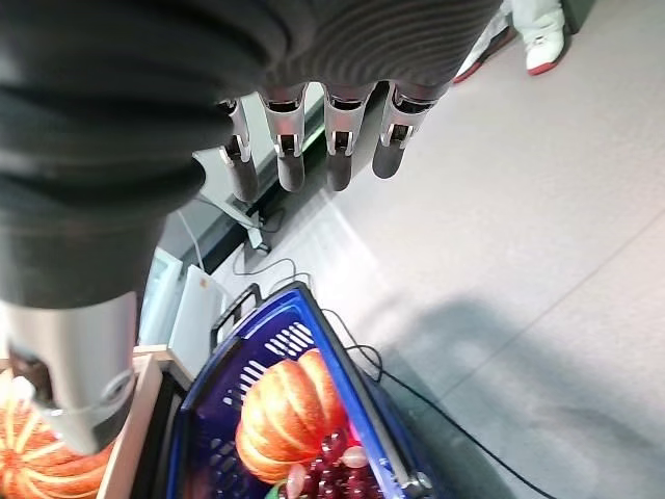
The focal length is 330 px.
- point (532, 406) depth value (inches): 22
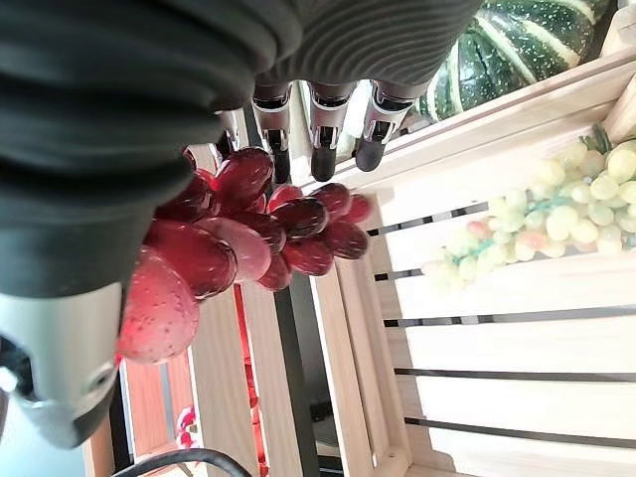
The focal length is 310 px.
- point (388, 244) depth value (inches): 19
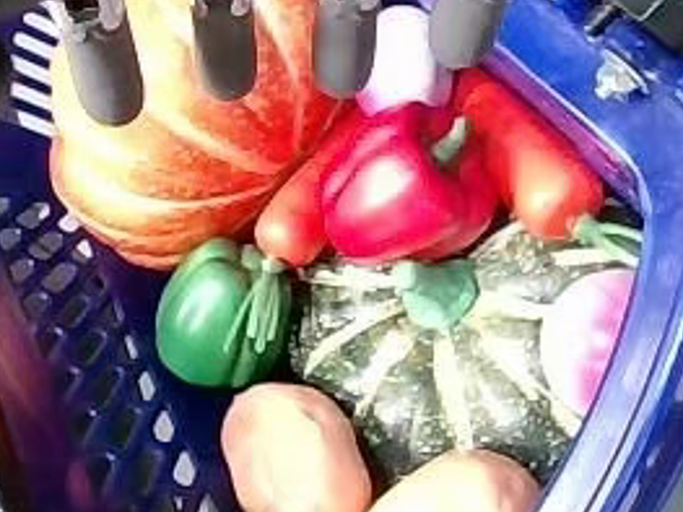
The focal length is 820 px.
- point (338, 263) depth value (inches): 18
